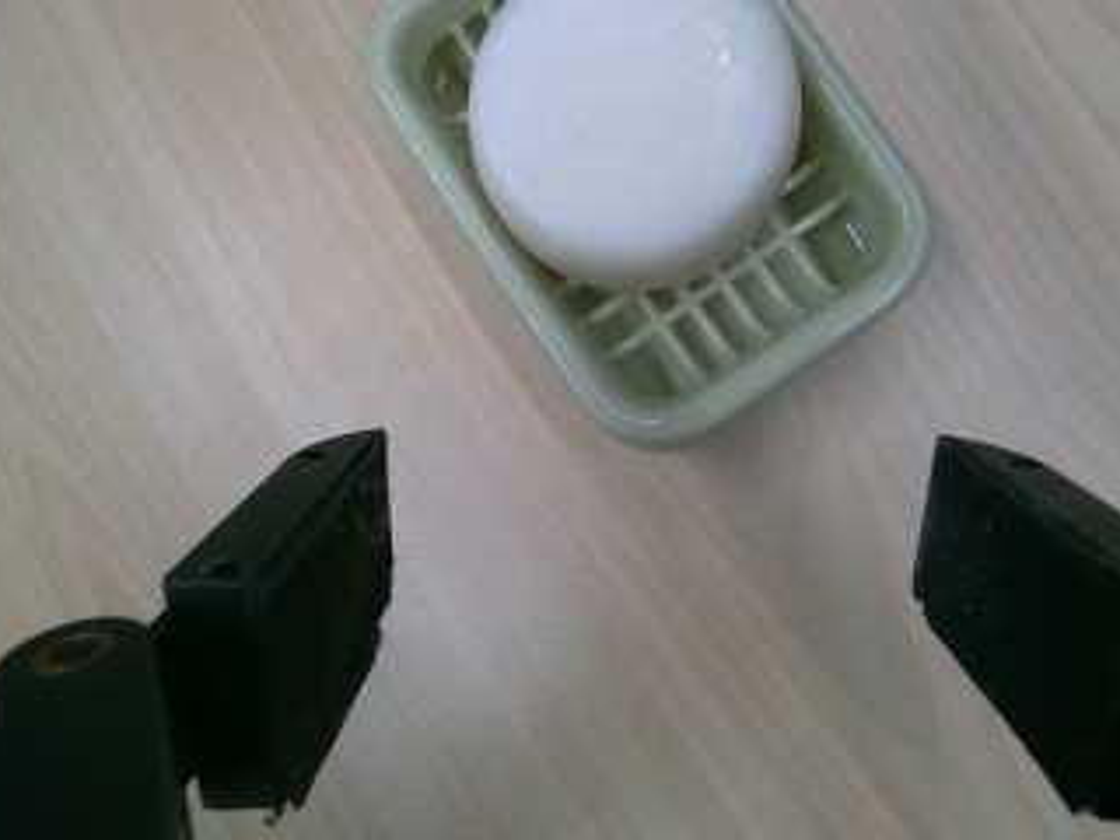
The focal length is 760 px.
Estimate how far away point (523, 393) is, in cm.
19.8
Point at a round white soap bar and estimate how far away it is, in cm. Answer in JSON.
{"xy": [635, 124], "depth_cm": 14.4}
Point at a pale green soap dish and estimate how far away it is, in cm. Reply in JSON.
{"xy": [733, 372], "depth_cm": 16.1}
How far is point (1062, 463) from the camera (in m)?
0.18
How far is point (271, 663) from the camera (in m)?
0.07
